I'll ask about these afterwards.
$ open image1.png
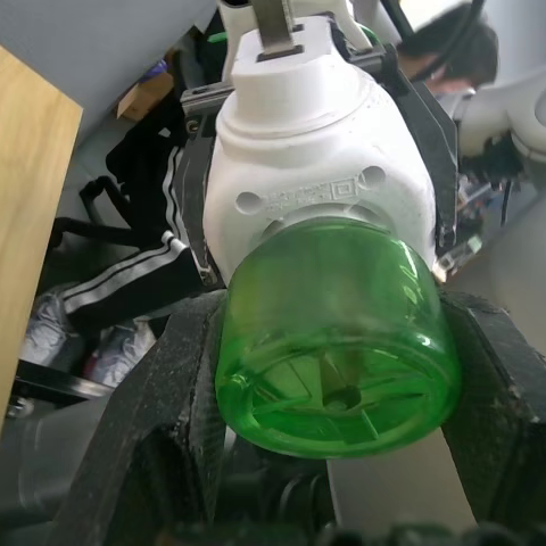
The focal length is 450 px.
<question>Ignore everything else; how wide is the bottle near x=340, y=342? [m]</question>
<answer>0.038</answer>
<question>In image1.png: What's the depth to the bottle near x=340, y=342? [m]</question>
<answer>0.068</answer>
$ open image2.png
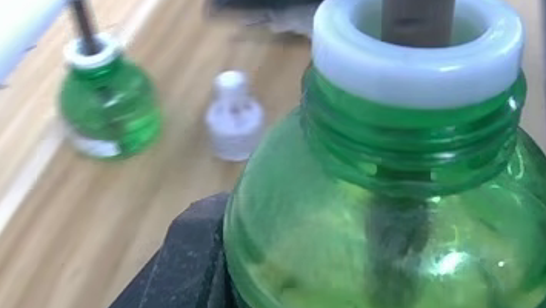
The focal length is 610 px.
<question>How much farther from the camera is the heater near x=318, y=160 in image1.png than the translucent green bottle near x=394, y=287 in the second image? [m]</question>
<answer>0.030</answer>
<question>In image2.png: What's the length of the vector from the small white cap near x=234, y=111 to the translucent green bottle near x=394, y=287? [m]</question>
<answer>0.218</answer>
